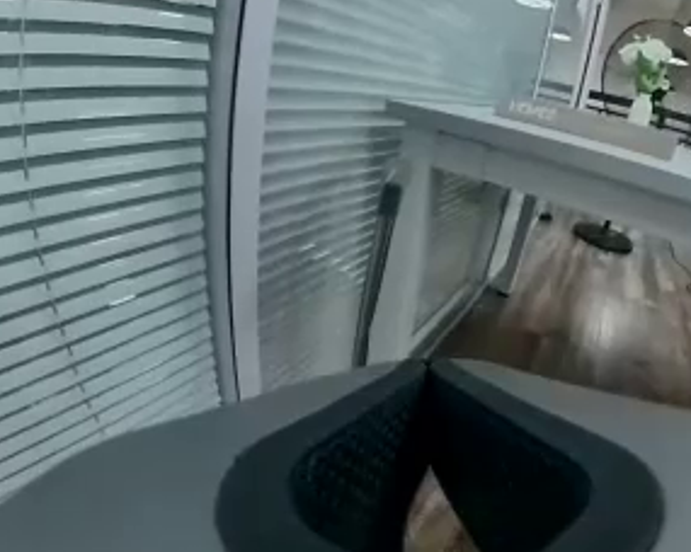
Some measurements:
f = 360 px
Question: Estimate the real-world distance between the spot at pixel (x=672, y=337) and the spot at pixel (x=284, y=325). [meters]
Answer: Just about 1.460 m.

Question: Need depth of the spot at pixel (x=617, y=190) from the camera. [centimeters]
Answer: Depth: 29.2 cm.

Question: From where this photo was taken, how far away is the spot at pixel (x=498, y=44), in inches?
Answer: Approximately 25.0 in.

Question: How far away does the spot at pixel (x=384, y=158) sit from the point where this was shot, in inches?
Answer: Somewhere near 20.1 in.

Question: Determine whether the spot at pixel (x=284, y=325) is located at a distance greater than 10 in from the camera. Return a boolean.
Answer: true

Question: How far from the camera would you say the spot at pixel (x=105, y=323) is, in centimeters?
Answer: 31.8 cm, roughly.

